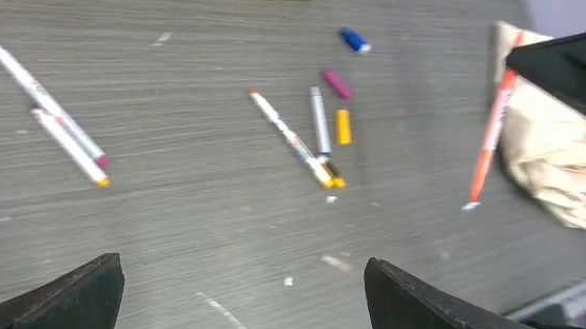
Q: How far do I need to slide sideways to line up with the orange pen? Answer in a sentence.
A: To line the gripper up with the orange pen, it needs to move 8.3 in right.
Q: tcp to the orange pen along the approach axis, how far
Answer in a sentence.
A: Ignoring sideways offset, the orange pen is ahead of the fingertips along the tool axis by 8.0 in.
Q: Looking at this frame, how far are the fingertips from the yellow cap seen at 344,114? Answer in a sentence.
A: The gap from the gripper tips to the yellow cap seen at 344,114 is around 14.6 in.
